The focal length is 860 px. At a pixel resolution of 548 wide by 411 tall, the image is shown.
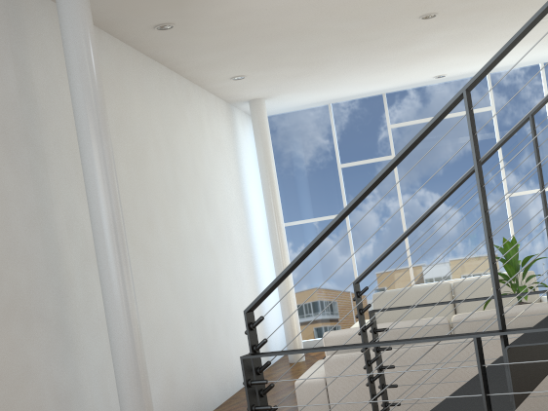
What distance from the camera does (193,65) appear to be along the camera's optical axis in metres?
6.20

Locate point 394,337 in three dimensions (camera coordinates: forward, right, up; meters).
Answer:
(4.24, 0.59, -0.65)

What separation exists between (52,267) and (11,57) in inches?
36.6

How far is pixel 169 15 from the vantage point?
4908mm

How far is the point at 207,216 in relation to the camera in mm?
6503

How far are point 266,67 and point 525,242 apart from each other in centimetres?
335

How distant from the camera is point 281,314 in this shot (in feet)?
28.3

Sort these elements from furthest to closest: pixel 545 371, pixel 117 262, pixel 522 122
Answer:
1. pixel 117 262
2. pixel 522 122
3. pixel 545 371

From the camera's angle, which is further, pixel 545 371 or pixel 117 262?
pixel 117 262

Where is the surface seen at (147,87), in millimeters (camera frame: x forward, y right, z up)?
(5621, -814, 759)

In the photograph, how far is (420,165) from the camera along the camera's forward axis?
8613 millimetres

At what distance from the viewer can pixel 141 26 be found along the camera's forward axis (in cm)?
504

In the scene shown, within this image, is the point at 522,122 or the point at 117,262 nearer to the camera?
the point at 522,122

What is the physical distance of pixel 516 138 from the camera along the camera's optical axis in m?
8.45

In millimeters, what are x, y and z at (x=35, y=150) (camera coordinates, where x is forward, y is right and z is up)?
(3871, -1067, 245)

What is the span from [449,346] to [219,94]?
3888 millimetres

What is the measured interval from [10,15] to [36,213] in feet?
2.92

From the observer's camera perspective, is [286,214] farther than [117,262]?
Yes

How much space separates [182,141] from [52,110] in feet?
6.96

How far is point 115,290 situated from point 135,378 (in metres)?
0.40

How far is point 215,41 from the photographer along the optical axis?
563cm

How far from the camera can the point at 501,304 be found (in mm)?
2238

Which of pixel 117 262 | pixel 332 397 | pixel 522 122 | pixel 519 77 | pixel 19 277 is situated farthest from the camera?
pixel 519 77
